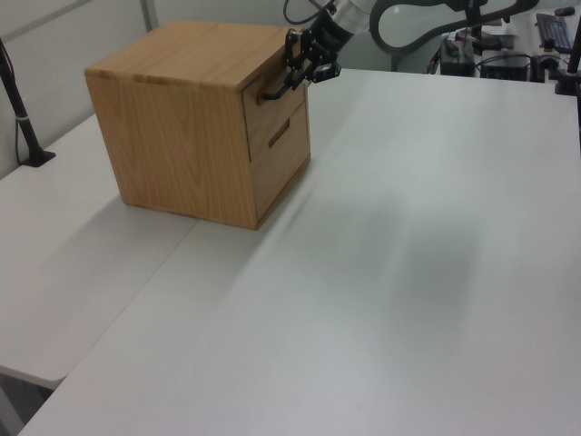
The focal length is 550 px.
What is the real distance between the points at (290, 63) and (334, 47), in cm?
10.8
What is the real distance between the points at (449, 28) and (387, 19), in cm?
9.8
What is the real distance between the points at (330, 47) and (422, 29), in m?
0.217
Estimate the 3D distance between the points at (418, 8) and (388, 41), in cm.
6.5
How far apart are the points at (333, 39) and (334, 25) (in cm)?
2.4
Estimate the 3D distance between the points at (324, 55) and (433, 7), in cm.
27.5
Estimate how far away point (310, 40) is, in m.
1.067
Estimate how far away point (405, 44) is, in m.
0.889
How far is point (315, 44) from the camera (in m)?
1.070
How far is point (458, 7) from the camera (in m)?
0.844
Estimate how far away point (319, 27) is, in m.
1.029
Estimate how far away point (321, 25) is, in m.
1.025
